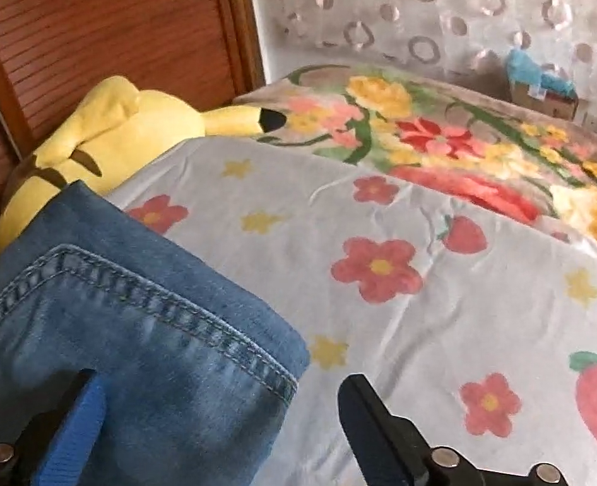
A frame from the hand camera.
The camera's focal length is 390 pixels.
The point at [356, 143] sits 88 centimetres from the camera.
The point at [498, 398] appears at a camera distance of 17 centimetres.
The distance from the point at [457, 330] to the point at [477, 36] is 178 centimetres.
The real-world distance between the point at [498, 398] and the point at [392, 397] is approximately 6 centimetres.
